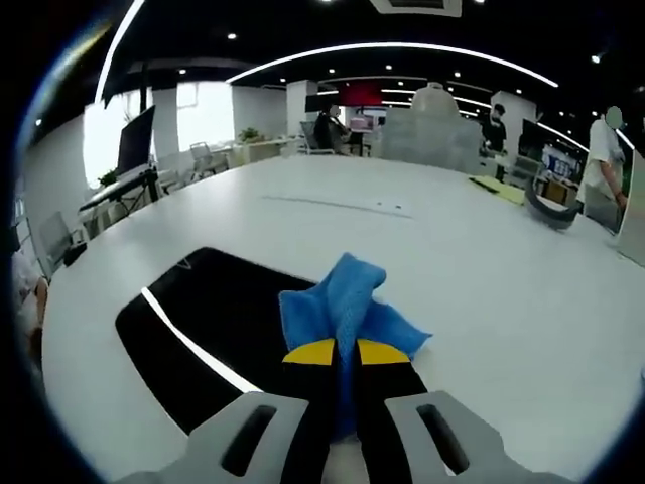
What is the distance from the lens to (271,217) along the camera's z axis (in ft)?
1.059

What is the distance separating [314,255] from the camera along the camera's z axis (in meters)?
0.229

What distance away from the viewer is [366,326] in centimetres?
12.4

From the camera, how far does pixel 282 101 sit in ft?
17.426

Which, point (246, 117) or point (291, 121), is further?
point (291, 121)

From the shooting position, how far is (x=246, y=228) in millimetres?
292

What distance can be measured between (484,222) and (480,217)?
0.022 metres

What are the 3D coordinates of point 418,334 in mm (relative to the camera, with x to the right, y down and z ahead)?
(55, 58, 128)

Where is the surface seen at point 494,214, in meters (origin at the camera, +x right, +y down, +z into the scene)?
(0.328, -0.070, 0.351)

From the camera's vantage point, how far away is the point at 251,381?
10.3cm

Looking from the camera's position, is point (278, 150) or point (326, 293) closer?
point (326, 293)

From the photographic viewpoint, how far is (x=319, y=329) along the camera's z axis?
128 millimetres

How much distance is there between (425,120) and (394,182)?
0.553 metres

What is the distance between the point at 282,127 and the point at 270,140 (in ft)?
9.032

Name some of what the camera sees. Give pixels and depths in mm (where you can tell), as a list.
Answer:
- flat dark mirror (196, 338)
- bunched blue cleaning cloth (341, 307): 128 mm

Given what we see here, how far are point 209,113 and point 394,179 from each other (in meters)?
5.308

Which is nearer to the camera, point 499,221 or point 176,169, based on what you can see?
point 499,221

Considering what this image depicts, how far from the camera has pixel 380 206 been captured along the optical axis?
1.164ft
